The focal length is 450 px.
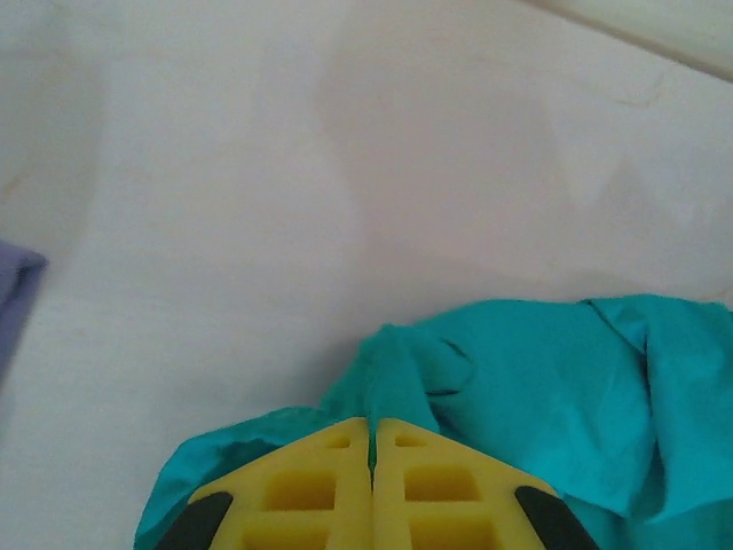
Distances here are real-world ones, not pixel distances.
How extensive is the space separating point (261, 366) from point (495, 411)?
11.5cm

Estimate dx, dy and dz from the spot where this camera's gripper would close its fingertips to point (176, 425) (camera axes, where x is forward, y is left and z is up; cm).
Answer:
(10.8, 8.7, -3.3)

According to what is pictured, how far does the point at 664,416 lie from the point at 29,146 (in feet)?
1.166

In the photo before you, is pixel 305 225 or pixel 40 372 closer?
pixel 40 372

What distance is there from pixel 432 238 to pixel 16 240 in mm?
208

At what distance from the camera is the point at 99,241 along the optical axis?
0.684 ft

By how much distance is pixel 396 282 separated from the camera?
257 mm

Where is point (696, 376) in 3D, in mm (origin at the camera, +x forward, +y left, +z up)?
(265, -196, -61)

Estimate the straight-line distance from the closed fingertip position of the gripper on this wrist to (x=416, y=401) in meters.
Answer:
0.084

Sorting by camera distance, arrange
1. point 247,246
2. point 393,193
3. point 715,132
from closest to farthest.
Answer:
point 247,246 → point 393,193 → point 715,132

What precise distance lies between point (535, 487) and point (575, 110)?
0.351 m

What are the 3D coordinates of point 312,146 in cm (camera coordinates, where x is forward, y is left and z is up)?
(25.9, 3.2, 7.4)

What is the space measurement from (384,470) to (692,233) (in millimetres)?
395

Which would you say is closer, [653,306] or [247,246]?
[247,246]

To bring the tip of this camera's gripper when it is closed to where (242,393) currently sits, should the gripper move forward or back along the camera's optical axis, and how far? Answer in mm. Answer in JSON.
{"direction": "forward", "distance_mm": 121}

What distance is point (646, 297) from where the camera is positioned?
29.3 centimetres

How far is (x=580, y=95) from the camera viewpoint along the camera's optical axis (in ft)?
1.158

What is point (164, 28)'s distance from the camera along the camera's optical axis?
0.245 meters

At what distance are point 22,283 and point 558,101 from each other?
35.7cm

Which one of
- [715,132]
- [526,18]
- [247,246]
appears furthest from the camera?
[715,132]

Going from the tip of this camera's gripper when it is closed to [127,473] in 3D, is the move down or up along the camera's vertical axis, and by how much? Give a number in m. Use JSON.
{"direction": "down", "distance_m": 0.050}

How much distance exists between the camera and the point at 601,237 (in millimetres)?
323

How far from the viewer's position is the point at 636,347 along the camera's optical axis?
266 mm

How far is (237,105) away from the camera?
0.818ft

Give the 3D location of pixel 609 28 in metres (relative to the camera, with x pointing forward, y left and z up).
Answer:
(0.394, -0.215, 0.218)

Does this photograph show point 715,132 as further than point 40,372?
Yes

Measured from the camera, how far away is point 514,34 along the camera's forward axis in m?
0.343
